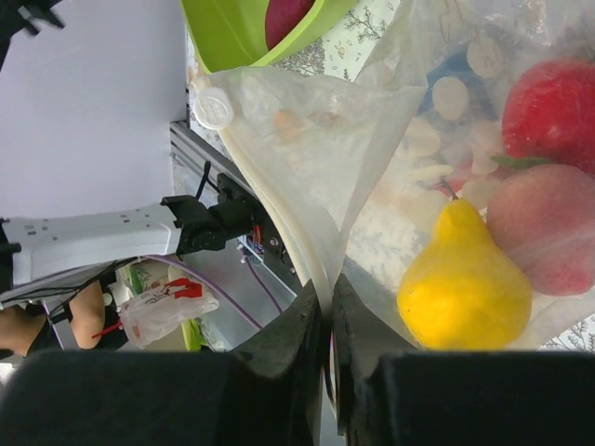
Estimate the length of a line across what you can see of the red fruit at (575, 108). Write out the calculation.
Real size ~ 6.6 cm
Edge pixels: (562, 163), (587, 61)
Apparent size = sqrt((587 - 562)**2 + (163 - 61)**2) = 105 px
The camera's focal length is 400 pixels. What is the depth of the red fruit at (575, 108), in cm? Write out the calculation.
Distance = focal length * real size / apparent size = 400 * 6.6 / 105 = 25.1 cm
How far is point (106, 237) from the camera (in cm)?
49.3
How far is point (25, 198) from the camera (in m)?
0.72
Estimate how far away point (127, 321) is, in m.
0.83
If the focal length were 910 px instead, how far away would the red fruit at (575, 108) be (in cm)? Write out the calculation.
Distance = focal length * real size / apparent size = 910 * 6.6 / 105 = 57.2 cm
